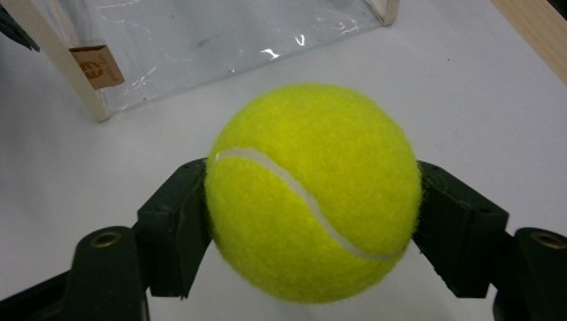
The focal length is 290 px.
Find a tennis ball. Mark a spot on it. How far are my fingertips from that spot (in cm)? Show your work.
Where the fingertips would meet: pixel (306, 177), depth ≈ 11.2 cm
Tennis ball: pixel (313, 190), depth ≈ 6.4 cm
Forward = object depth − fingertip depth = 6.4 − 11.2 = -4.8 cm
Right of the fingertips ≈ -0.2 cm
Down from the fingertips ≈ 0.0 cm
Straight-line distance = √(forward² + right² + down²) = √((-4.8)² + (-0.2)² + 0.0²) = 4.8 cm
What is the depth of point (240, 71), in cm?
22.2
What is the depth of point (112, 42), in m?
0.221
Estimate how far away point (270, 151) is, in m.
0.067
